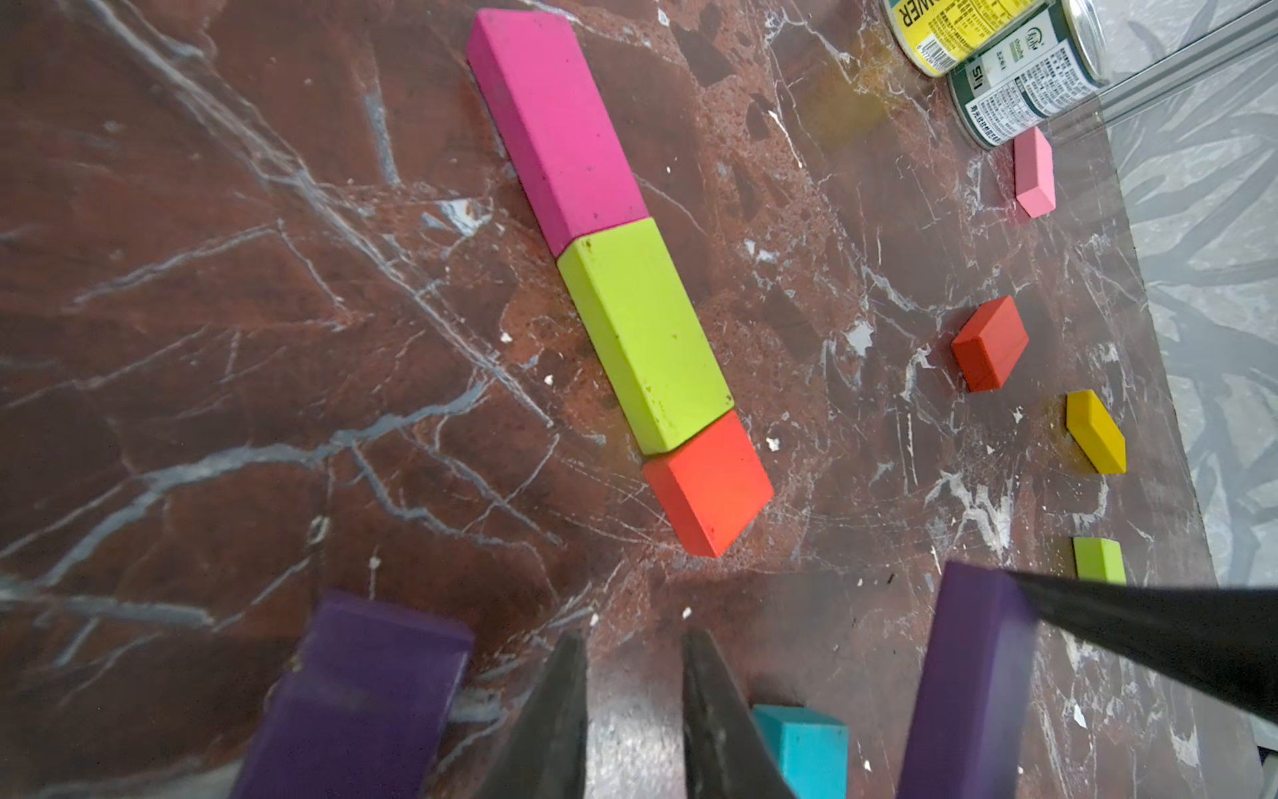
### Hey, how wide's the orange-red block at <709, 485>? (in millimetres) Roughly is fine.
33 millimeters

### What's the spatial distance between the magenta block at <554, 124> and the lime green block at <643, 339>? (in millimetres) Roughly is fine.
59 millimeters

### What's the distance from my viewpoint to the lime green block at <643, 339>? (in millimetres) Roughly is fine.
125 millimeters

